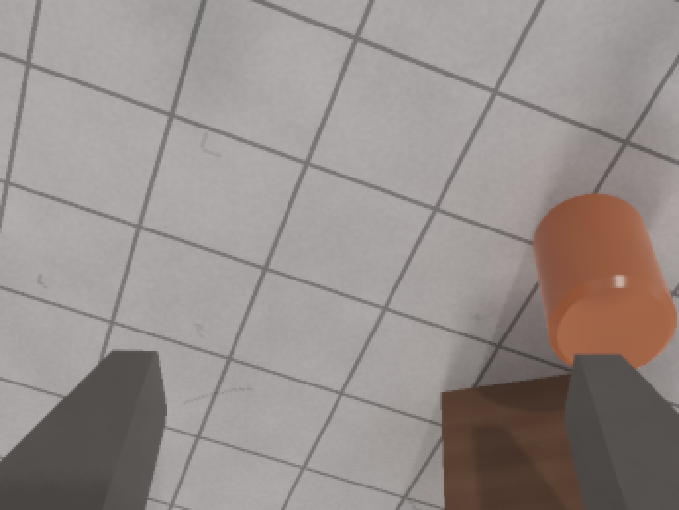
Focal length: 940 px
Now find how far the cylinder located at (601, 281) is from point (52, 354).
0.095 m.
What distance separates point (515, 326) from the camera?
0.153 m.
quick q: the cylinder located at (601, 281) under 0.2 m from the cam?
Yes.
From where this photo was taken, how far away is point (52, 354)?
0.163 m.
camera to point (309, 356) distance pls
0.159 m.
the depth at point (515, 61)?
0.127 m.
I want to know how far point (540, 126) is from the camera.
0.133 m.
